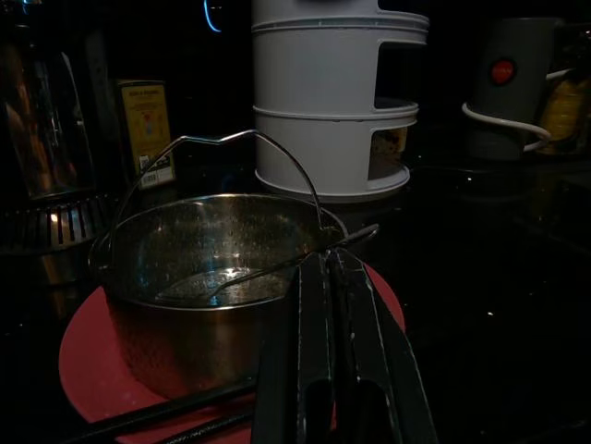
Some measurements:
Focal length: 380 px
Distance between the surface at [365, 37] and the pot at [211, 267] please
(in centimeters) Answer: 30.8
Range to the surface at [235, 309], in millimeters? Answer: 160
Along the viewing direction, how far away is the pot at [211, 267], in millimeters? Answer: 285
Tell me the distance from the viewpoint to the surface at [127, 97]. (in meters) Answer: 0.474
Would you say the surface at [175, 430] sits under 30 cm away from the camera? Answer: yes
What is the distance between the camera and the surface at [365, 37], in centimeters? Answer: 41.9
